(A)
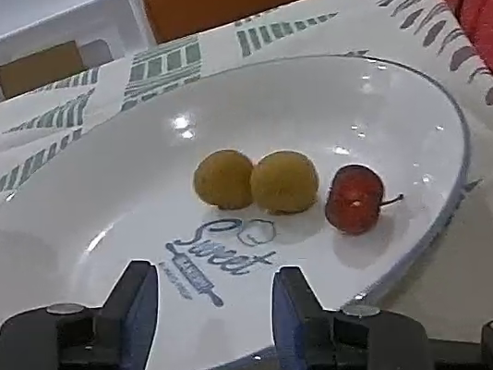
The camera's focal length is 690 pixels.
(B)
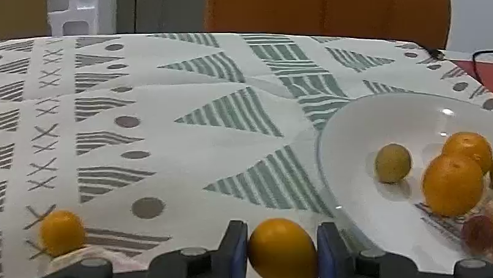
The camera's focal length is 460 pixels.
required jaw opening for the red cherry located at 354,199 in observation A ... 0.023 m
